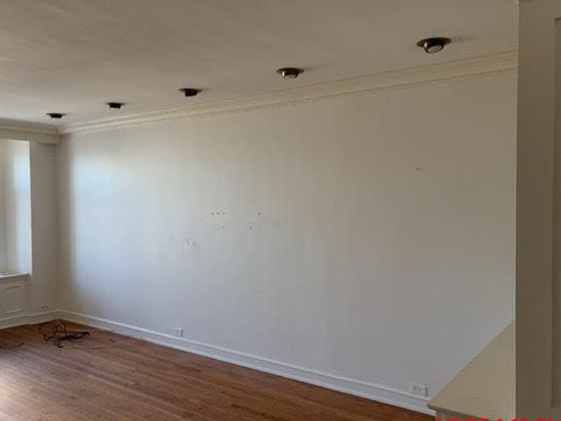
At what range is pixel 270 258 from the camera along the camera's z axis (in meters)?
4.23

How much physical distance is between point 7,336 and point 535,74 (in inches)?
237

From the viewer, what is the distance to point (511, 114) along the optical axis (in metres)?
3.08

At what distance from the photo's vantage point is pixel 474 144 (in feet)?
10.5

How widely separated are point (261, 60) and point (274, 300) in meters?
2.10

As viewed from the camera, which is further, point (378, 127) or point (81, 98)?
point (81, 98)

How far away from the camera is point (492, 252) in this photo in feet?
10.4

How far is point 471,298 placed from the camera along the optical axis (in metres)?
3.27

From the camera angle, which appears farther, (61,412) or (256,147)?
(256,147)

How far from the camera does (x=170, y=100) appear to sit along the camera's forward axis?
4.40 meters

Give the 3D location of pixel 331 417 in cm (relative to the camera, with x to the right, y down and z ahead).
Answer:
(37, 149, 341)

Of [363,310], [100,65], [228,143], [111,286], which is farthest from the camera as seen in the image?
[111,286]

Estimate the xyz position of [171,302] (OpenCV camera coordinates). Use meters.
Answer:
(-1.15, 0.97, 5.00)

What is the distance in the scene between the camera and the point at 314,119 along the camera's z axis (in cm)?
392

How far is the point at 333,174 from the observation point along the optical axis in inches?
151

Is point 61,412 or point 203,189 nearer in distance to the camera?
point 61,412

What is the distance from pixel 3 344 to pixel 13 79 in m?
3.23

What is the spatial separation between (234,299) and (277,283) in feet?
1.77

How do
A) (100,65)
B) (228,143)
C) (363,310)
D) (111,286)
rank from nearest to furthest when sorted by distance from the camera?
(100,65) → (363,310) → (228,143) → (111,286)

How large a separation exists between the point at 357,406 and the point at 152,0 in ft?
10.0

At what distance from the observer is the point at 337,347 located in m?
3.87

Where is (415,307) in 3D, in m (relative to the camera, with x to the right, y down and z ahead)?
(1.00, 0.71, 3.50)

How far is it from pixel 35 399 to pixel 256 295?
6.46ft
